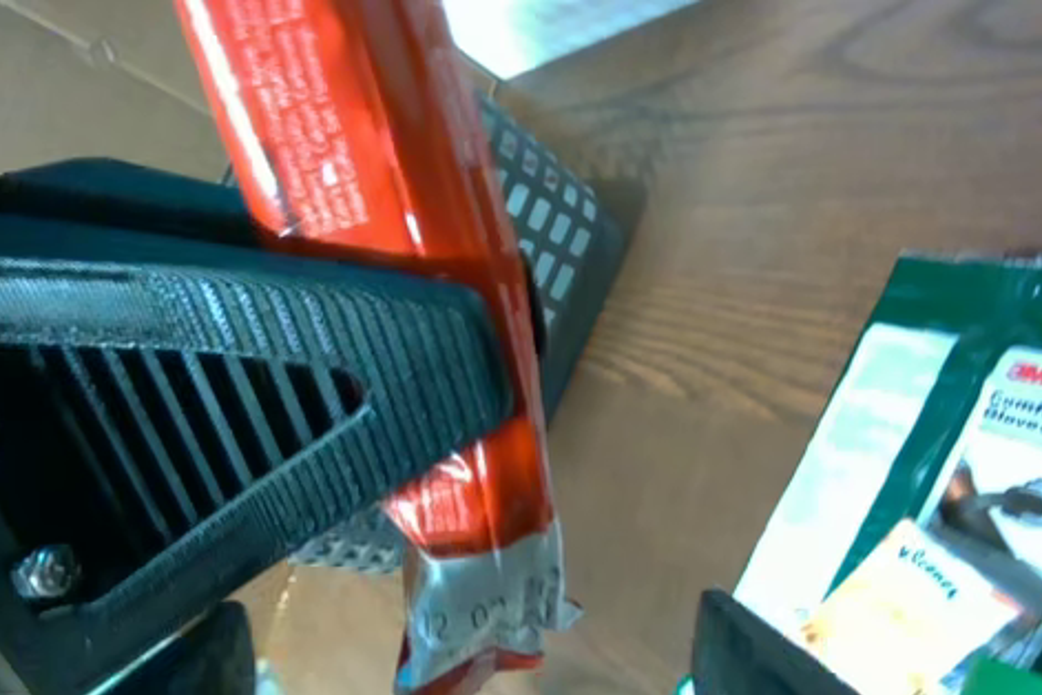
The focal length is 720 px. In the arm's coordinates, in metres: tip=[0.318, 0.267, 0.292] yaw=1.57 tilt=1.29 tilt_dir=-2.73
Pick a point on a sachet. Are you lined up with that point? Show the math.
Sachet: pixel (476, 600)
Going straight down, the gripper lands at: (456, 658)
Error right in the image ≈ 0.005 m
Error up in the image ≈ 0.007 m
Image right, in the arm's axes = (cos(yaw), sin(yaw)) = (cos(1.57), sin(1.57)) = (0.001, 1.000)
Image up, in the arm's axes = (-sin(yaw), cos(yaw)) = (-1.000, 0.001)
Move = error right × image right + error up × image up = 0.005 × (0.001, 1.000) + 0.007 × (-1.000, 0.001) = (-0.007, 0.005) m
Goal = tip + move = (0.318, 0.267) + (-0.007, 0.005) = (0.311, 0.272) m
Length of the move = √((-0.007)² + 0.005²) = 0.009 m
Lined up (within 0.02 m)? 0.009 < 0.02, so yes
